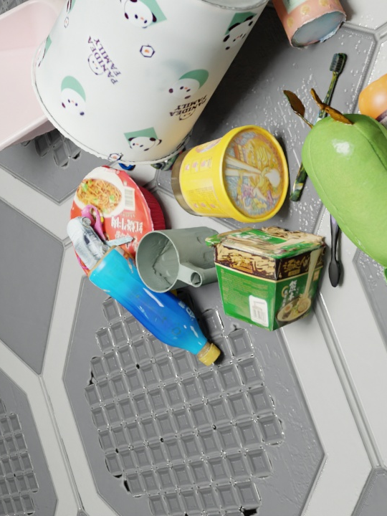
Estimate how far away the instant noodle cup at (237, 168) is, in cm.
84.3
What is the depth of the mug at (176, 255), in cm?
90.3
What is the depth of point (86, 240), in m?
0.968
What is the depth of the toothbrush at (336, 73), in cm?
79.6
